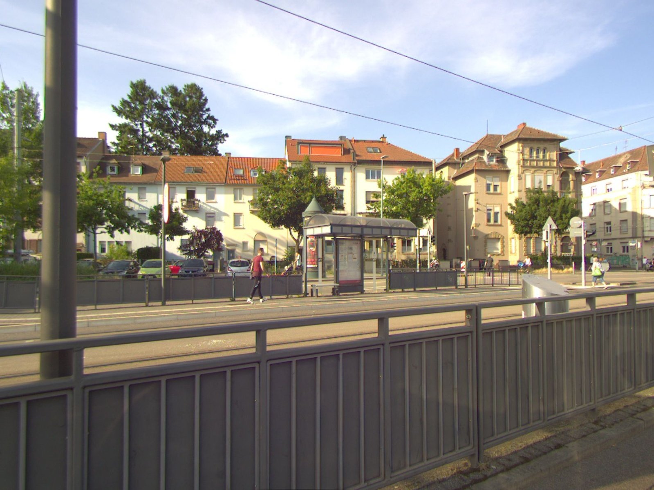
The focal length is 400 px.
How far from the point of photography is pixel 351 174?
164 feet

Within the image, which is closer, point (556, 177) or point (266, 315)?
point (266, 315)

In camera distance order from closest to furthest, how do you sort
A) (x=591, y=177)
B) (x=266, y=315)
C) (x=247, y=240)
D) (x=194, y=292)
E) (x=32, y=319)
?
(x=32, y=319)
(x=266, y=315)
(x=194, y=292)
(x=247, y=240)
(x=591, y=177)

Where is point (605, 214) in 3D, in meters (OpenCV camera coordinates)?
(46.41, -4.82, 70.13)

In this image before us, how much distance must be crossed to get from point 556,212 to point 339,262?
34.5 meters

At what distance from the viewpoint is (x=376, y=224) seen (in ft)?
50.2

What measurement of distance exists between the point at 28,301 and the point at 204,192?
38099 mm

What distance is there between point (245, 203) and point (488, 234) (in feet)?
102

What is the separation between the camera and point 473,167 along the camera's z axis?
52729 mm

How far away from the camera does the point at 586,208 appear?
7446 cm

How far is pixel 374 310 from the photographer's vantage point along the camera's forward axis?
1174cm

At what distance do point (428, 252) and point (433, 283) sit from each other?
101 ft

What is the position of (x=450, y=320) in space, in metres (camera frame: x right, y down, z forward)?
(2.92, 1.73, 9.76)

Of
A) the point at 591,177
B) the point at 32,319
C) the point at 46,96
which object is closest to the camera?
the point at 46,96

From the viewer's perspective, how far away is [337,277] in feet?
53.8

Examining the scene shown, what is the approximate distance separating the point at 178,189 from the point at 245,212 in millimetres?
8304

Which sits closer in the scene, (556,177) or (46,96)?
(46,96)

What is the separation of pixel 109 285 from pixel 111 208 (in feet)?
43.4

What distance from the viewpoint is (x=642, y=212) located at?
63.7 m

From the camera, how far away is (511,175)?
52110mm

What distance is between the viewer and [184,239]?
46.8m

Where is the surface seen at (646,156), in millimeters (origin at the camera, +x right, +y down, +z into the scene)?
(6257, -1669, 8280)

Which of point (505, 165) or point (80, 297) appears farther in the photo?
point (505, 165)
